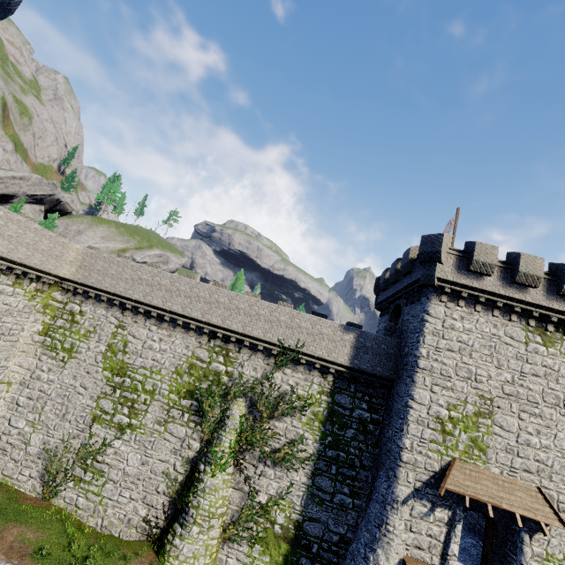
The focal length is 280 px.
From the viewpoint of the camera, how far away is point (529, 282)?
16234mm

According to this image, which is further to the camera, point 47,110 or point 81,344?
point 47,110

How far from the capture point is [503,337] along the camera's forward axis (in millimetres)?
16312

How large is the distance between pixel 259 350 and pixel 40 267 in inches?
615

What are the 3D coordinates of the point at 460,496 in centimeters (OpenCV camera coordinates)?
(908, 1092, 1441)

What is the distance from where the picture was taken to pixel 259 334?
19.3 metres

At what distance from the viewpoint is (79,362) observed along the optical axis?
19734 millimetres

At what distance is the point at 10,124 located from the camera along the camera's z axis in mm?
63562

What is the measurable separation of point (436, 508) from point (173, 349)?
58.2 ft

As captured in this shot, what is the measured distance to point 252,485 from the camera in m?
17.5

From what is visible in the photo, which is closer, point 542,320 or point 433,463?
point 433,463

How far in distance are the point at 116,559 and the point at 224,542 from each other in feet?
18.9

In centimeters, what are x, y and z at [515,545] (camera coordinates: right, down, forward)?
(1157, 1307, 1405)

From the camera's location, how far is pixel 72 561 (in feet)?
47.0

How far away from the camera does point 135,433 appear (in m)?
18.5

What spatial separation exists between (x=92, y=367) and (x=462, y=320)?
24.3m

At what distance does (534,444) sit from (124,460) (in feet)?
78.3

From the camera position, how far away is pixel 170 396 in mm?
18969

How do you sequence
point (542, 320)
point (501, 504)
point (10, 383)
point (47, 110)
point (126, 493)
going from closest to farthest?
1. point (501, 504)
2. point (542, 320)
3. point (126, 493)
4. point (10, 383)
5. point (47, 110)

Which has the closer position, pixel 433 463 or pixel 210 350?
pixel 433 463

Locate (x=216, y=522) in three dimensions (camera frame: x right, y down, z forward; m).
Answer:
(-3.85, 14.04, 16.55)

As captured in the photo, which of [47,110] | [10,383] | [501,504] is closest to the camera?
[501,504]

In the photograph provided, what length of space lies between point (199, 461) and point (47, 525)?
838cm
